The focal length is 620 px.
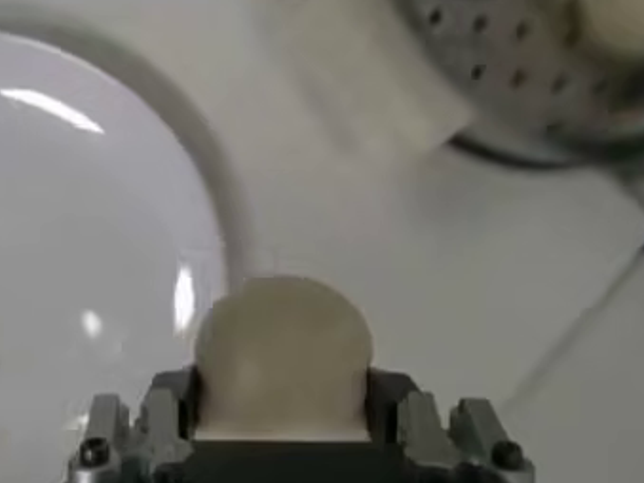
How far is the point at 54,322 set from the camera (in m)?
0.434

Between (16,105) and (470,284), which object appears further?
(470,284)

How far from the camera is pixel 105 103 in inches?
16.16

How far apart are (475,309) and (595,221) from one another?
0.426ft

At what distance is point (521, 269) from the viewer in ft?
1.855

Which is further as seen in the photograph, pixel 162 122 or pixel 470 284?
pixel 470 284

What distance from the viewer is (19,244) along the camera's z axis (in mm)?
418

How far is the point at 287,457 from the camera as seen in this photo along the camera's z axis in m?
0.159

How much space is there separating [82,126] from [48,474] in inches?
10.34

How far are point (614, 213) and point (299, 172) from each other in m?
0.289

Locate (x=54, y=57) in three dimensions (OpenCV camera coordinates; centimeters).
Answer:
(-17.8, -12.2, 39.3)

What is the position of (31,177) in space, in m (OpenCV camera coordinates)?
(-0.201, -0.044, 0.410)

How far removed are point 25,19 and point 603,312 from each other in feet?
1.706

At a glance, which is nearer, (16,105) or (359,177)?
(16,105)

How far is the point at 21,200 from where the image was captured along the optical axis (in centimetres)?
41.2

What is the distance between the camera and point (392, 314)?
21.05 inches

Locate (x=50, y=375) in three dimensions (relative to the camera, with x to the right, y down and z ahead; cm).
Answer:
(-20.0, 9.9, 43.9)

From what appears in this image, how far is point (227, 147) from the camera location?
1.489ft

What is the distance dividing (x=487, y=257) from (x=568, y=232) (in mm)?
76

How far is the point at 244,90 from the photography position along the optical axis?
17.64 inches

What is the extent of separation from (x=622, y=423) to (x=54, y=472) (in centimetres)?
42.1
